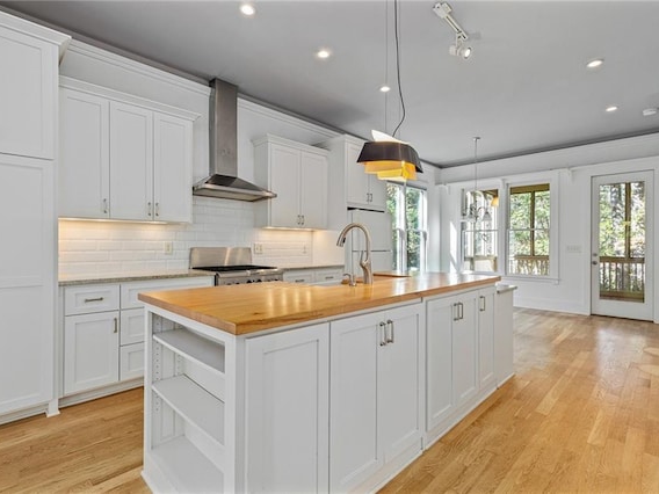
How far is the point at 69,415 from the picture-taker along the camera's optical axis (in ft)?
7.94

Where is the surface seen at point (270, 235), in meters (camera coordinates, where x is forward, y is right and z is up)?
(4.42, -0.74, 0.14)

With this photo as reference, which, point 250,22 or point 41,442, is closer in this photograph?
point 41,442

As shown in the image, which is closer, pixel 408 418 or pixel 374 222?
pixel 408 418

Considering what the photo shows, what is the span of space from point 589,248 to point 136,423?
673 cm

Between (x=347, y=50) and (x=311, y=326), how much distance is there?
2.74 m

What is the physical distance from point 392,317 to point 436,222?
626cm

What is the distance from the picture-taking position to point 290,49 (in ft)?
10.4

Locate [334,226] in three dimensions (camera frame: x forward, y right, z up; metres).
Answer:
(4.67, 0.07, 0.27)

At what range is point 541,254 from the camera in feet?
21.3

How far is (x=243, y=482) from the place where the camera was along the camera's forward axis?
1.19 m

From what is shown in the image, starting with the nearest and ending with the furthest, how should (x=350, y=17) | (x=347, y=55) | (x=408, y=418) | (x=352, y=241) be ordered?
(x=408, y=418), (x=350, y=17), (x=347, y=55), (x=352, y=241)

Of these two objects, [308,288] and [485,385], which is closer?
[308,288]

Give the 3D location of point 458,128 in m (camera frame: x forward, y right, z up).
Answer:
(5.34, 1.95, 1.80)

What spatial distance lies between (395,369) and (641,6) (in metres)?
3.16

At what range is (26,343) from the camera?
7.52 feet

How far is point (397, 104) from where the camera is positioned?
4424mm

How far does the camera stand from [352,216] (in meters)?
4.60

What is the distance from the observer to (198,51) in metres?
3.20

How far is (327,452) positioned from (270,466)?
0.92 ft

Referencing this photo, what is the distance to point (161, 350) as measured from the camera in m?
1.81

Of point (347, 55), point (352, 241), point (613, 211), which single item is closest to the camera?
point (347, 55)

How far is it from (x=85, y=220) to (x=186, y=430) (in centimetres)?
214
